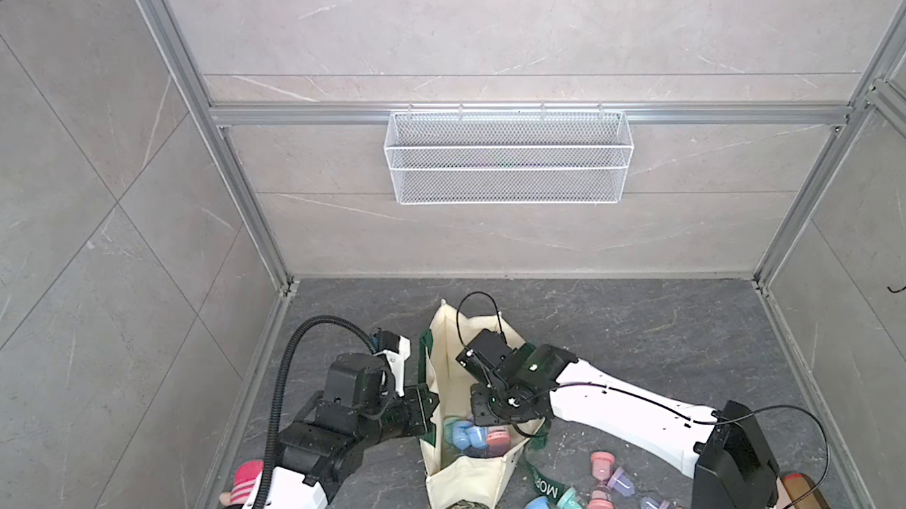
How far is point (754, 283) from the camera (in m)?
1.262
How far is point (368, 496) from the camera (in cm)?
89.5
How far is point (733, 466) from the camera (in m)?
0.491
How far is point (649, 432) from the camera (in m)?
0.534
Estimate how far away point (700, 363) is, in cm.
107.6
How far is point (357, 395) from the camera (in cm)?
58.0
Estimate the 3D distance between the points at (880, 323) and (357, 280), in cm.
109.3
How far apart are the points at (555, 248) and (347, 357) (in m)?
0.723
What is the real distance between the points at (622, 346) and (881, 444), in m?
0.496
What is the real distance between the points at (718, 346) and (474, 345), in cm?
67.7
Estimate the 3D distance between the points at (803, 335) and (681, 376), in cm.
33.4
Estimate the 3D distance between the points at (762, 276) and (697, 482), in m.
0.923
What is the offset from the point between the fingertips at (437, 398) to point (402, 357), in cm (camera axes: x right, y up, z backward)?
-4.0, 6.9, 7.7
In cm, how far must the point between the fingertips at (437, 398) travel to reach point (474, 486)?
14.3
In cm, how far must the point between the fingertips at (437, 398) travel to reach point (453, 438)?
15.0
